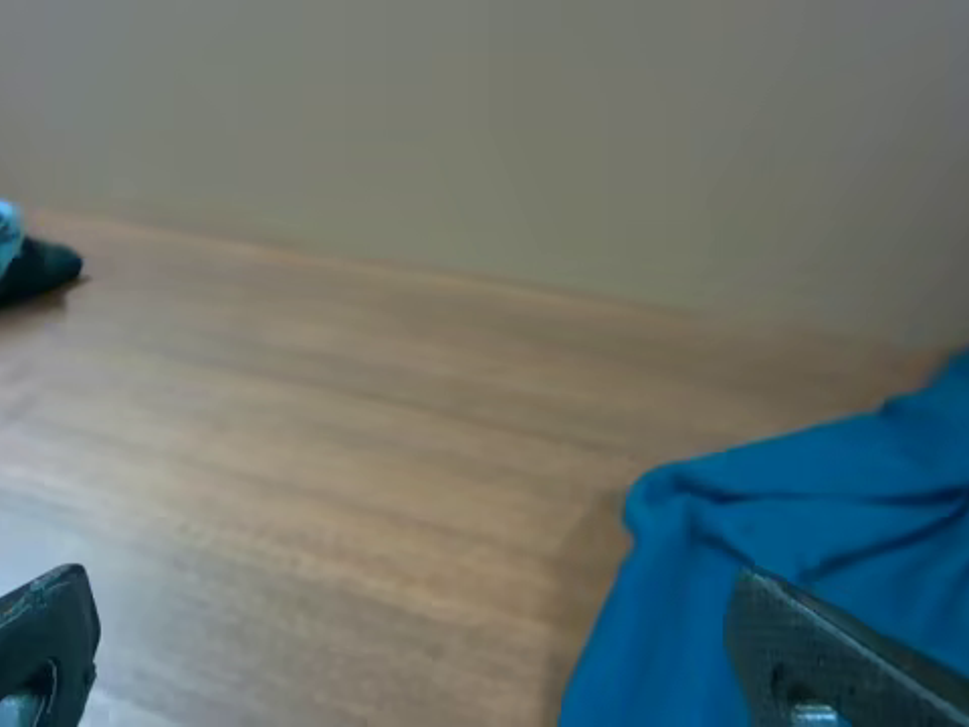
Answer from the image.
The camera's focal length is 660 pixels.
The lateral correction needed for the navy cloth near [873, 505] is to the right.
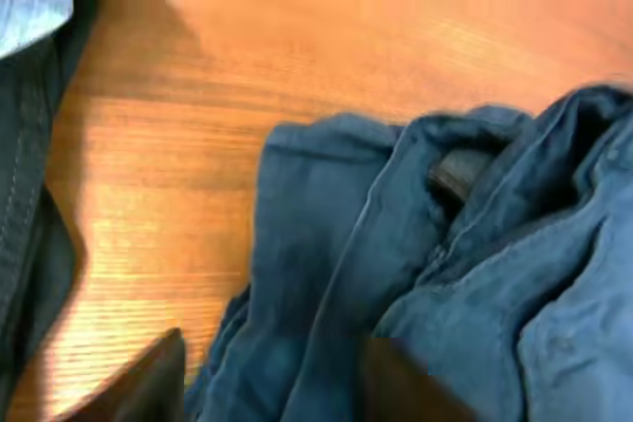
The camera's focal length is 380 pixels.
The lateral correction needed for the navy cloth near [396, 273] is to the right.
